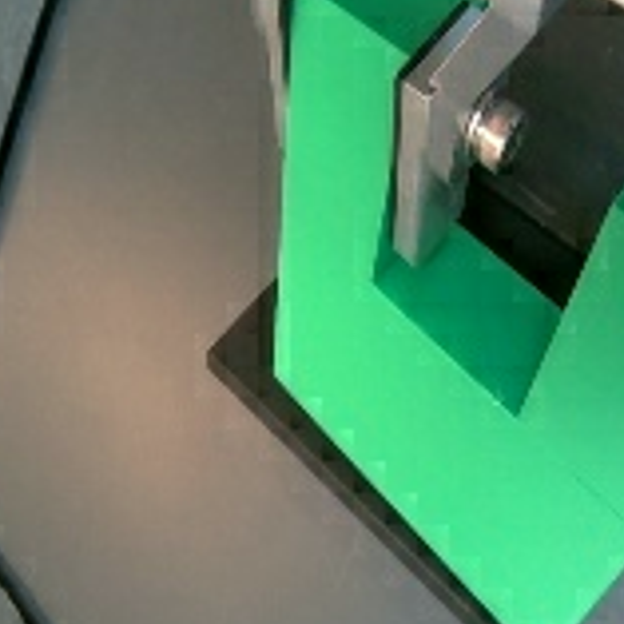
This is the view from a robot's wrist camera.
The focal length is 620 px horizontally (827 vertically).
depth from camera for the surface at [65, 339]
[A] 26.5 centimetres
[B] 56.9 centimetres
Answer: A
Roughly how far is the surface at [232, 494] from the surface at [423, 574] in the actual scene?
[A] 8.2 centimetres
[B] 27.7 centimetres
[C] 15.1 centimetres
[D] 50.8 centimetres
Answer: A
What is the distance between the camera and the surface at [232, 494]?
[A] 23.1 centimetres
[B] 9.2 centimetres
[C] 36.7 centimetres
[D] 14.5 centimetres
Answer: A
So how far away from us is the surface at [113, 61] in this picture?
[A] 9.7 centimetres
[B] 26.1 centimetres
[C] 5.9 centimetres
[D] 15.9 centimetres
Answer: B
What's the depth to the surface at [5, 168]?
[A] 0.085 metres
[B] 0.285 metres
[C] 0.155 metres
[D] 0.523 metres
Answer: B
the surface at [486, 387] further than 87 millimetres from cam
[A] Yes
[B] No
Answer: A
